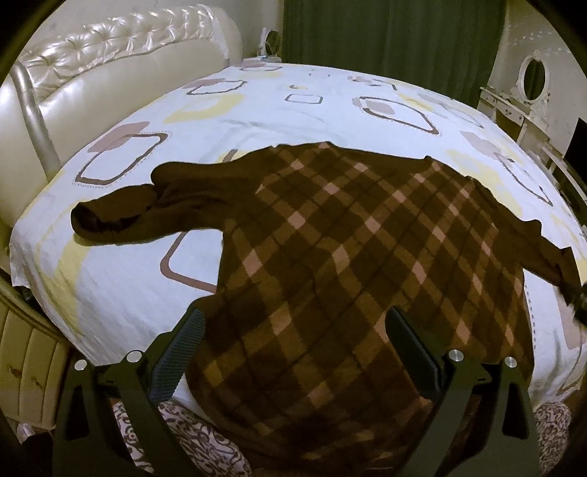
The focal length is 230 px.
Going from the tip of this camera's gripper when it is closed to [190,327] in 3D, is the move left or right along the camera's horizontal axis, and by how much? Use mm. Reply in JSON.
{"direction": "left", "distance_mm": 47}

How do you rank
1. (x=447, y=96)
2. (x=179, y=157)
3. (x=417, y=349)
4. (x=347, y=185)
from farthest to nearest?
(x=447, y=96) → (x=179, y=157) → (x=347, y=185) → (x=417, y=349)

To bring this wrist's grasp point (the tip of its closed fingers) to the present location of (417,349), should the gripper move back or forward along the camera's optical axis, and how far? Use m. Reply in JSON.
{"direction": "back", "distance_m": 0.057}

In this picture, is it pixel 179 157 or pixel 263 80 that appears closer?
pixel 179 157

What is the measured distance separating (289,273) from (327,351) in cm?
6.8

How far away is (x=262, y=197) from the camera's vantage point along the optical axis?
25.8 centimetres

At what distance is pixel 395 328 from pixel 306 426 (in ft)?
0.341

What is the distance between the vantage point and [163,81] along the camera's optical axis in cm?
69.1

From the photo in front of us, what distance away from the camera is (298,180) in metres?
0.284

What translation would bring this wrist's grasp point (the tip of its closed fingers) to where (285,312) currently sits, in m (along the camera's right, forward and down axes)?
(-0.007, 0.039, 0.017)

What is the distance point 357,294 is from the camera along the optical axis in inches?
7.21

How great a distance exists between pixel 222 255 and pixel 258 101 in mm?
531

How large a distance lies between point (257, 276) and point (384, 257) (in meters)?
0.121

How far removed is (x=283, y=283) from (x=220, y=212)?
12.1 centimetres

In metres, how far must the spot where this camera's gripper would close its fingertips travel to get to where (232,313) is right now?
0.057

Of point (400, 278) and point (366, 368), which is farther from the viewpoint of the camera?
point (400, 278)

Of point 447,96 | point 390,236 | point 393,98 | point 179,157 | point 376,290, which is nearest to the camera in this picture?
point 376,290

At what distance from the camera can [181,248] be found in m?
0.221

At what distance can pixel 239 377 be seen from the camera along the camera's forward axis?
14.7 centimetres

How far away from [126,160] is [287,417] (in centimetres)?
51.9

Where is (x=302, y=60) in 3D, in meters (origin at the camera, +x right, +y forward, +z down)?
(0.089, 2.016, -2.224)

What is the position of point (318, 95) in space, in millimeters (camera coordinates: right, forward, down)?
(75, 588, -473)

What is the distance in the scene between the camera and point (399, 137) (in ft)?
1.343

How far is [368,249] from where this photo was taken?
0.213 m

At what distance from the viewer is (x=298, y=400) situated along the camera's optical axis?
13.6cm

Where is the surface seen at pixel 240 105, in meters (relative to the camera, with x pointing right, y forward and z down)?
(-0.148, 0.516, -0.384)

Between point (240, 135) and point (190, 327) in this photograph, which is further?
point (240, 135)
